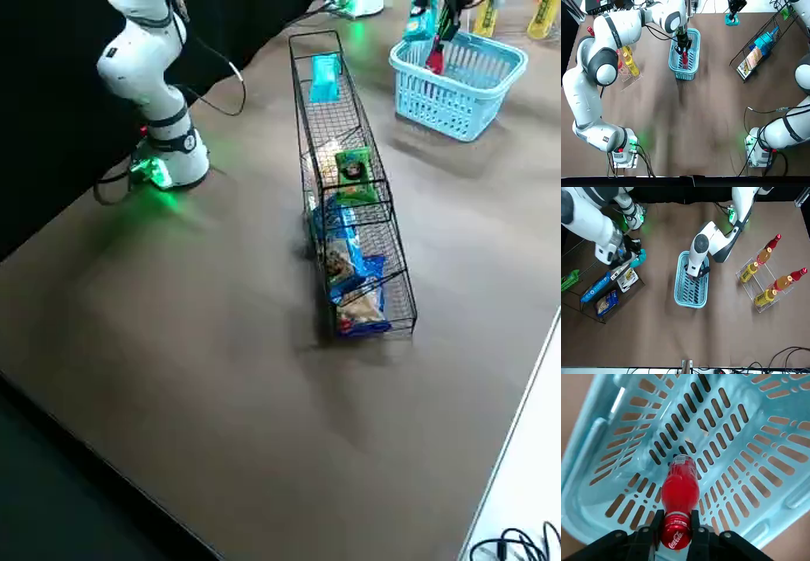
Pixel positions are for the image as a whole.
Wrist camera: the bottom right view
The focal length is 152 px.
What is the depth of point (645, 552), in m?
0.080
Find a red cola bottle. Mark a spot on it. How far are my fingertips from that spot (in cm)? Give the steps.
Where the fingertips would meet: at (678, 518), depth ≈ 15.6 cm
Red cola bottle: at (679, 487), depth ≈ 16.5 cm
Forward = object depth - fingertip depth = 16.5 - 15.6 = 0.9 cm
Right of the fingertips ≈ 0.1 cm
Down from the fingertips ≈ -3.2 cm
Total distance = √(forward² + right² + down²) = √(0.9² + 0.1² + (-3.2)²) = 3.3 cm
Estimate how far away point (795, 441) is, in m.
0.197
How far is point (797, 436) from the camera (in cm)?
20.0
